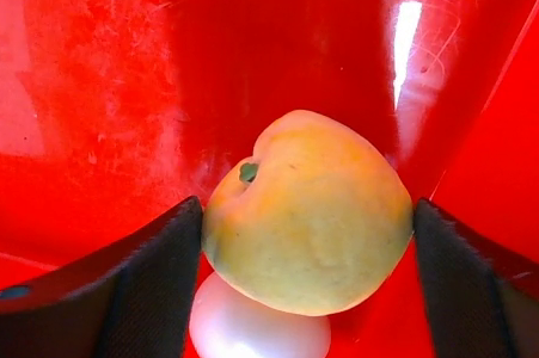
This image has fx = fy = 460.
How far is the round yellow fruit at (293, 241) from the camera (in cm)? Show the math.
Physical size ≈ 5.9 cm
Edge pixels: (248, 295), (373, 147)
Size in the image = √((373 − 248)² + (295 − 147)²) = 194 px
Depth = focal length × physical size ÷ size in the image = 460 × 5.9 ÷ 194 = 14.0 cm
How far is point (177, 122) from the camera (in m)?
0.173
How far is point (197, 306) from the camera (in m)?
0.110
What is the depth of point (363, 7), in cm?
15.6
